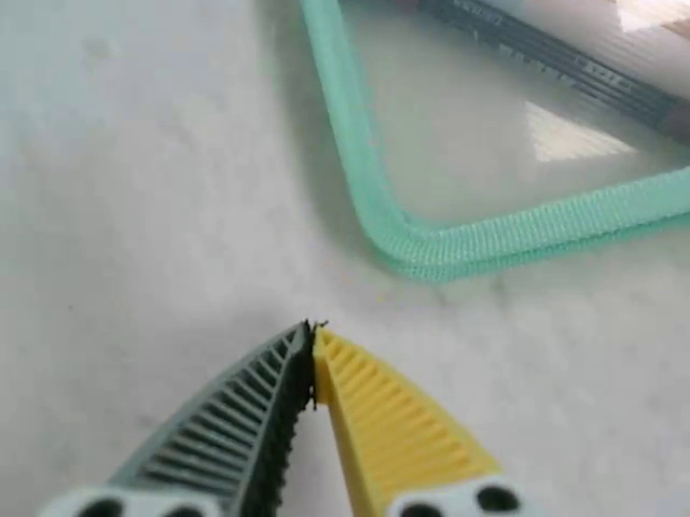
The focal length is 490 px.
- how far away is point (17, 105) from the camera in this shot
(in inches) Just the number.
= 7.2
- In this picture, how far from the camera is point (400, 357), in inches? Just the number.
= 6.5
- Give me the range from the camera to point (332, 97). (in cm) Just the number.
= 16.3
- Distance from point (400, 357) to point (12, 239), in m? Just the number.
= 0.147
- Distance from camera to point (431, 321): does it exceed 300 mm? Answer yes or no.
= no
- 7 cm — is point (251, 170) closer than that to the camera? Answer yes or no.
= no
